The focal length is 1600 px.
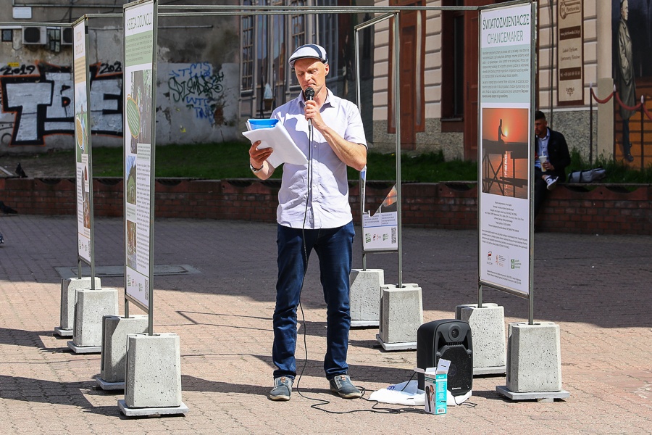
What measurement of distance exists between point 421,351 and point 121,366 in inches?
77.0

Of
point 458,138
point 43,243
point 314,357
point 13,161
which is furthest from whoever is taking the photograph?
point 13,161

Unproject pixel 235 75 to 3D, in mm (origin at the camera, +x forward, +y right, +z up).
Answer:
(51522, -2920, 4572)

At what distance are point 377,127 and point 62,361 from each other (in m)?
26.7

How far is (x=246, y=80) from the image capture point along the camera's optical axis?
1983 inches

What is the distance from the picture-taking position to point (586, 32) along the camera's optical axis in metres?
27.6

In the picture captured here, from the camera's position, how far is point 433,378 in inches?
363

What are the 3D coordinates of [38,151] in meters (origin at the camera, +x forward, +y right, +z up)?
(51.09, -9.15, 2.09)

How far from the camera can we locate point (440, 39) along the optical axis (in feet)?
114

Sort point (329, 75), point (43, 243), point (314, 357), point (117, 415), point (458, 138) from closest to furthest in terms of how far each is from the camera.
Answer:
point (117, 415) → point (314, 357) → point (43, 243) → point (458, 138) → point (329, 75)

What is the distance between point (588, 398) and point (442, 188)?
1583cm

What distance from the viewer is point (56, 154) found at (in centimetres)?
5046

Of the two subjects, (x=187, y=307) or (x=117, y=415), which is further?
(x=187, y=307)

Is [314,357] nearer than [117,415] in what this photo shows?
No

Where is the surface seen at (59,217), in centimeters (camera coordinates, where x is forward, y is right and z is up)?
(3188, -529, 1)

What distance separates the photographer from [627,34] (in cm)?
2665

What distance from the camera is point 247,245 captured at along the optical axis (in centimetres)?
2381

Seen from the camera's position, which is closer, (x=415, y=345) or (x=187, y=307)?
(x=415, y=345)

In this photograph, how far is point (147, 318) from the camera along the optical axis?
1042 centimetres

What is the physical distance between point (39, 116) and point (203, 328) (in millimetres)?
38322

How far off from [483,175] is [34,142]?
136ft

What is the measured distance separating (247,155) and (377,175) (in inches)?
478

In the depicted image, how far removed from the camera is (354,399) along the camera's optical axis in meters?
9.85
